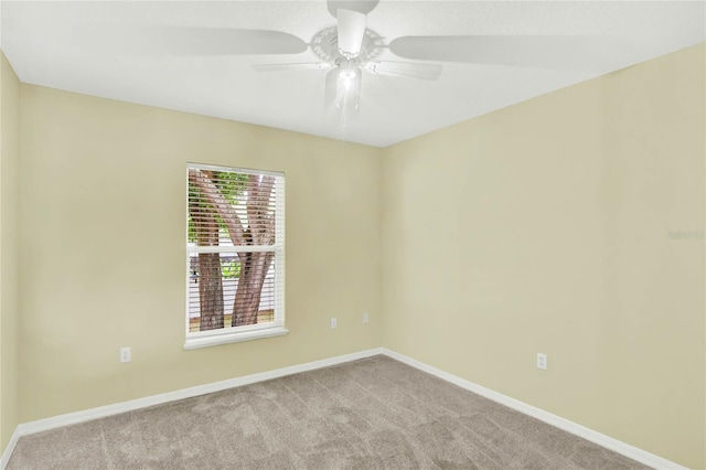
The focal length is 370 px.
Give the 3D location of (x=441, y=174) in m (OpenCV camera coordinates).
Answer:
(0.90, -0.61, 3.73)

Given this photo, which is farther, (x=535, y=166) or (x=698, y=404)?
(x=535, y=166)

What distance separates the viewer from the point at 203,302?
11.1 ft

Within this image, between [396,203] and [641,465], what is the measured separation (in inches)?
117

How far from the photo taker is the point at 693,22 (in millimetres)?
1861

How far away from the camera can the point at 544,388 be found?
2818 mm

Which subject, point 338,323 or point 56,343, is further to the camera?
point 338,323

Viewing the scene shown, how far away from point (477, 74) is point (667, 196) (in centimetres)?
138

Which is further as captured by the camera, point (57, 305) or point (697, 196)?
point (57, 305)

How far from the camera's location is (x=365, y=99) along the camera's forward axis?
296 centimetres

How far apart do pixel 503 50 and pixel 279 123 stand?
2.13 metres

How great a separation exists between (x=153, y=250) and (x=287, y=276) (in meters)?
1.25

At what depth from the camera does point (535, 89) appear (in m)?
2.75

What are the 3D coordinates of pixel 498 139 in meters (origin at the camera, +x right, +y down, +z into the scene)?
(1.25, -0.82, 3.19)

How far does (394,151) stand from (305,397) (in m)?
2.78

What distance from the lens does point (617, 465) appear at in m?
2.25

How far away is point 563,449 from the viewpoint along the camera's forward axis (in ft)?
7.90

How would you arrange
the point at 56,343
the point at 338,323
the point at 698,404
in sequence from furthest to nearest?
the point at 338,323
the point at 56,343
the point at 698,404

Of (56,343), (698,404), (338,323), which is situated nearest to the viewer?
(698,404)

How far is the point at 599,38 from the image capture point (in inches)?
78.8

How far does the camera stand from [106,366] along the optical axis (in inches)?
113

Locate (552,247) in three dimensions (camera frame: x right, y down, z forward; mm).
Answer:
(1509, 96, 2799)

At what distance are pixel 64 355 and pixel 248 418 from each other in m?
1.43
